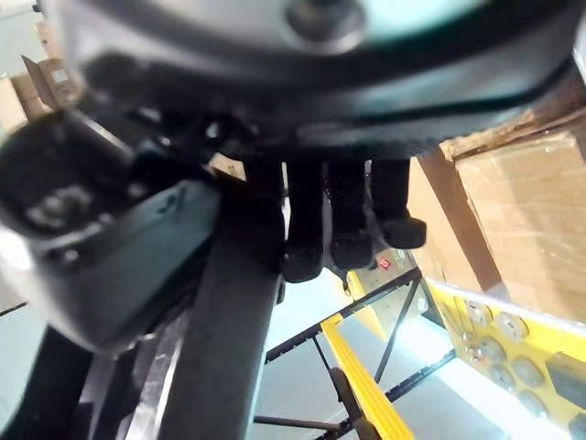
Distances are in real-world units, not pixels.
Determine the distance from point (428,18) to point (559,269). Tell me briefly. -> That's roughly 378 mm.
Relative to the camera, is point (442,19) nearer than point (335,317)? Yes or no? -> yes
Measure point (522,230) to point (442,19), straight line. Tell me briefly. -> My estimate is 367 mm.
